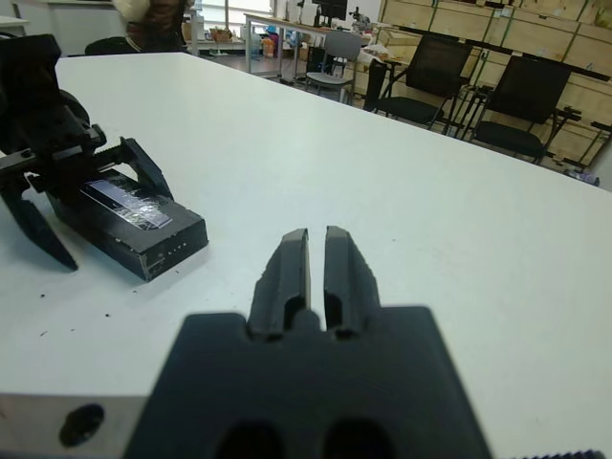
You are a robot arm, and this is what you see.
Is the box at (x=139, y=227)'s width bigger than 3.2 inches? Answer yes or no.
No.
